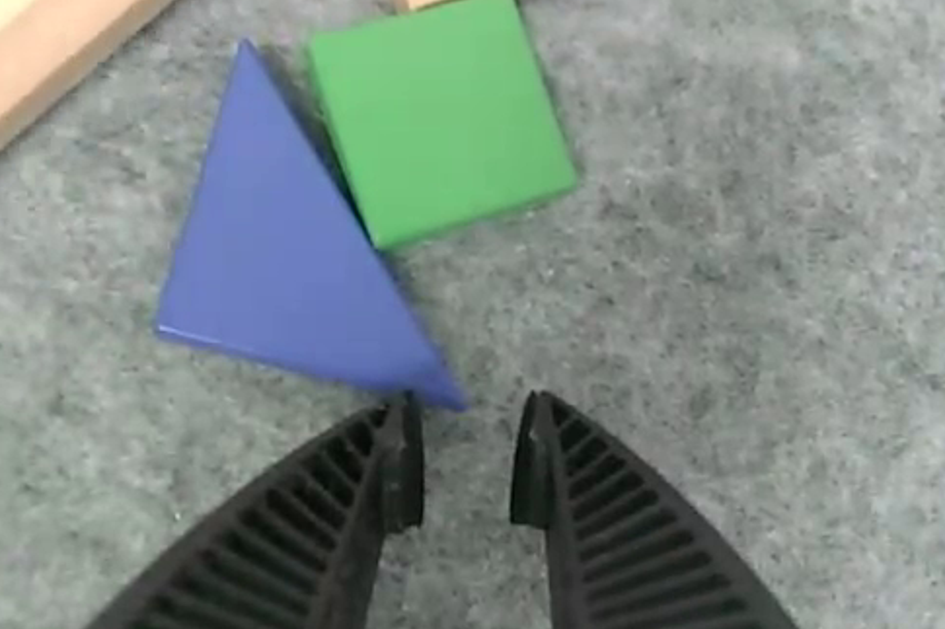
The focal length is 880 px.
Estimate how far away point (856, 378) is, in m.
0.165
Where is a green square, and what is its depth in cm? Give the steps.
Pixel: (443, 125)
Edge pixels: (335, 149), (542, 80)
Size in pixels = sqrt((542 - 335)^2 + (149 - 80)^2) = 218 px
Actual size: about 3.7 cm
Depth = focal length * actual size / size in pixels = 880 * 3.7 / 218 = 14.9 cm
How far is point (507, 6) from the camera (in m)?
0.148
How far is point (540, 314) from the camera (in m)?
0.152
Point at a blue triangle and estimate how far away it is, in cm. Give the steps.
Pixel: (279, 281)
Edge pixels: (164, 337), (356, 222)
Size in pixels = sqrt((356 - 164)^2 + (337 - 222)^2) = 224 px
Actual size: about 3.3 cm
Depth = focal length * actual size / size in pixels = 880 * 3.3 / 224 = 13.0 cm
